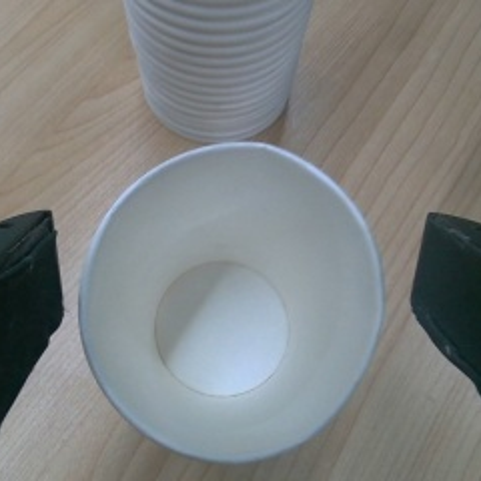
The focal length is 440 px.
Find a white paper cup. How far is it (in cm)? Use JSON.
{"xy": [233, 307], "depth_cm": 17.9}
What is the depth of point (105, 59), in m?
0.220
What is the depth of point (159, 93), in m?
0.186
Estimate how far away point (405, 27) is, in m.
0.227
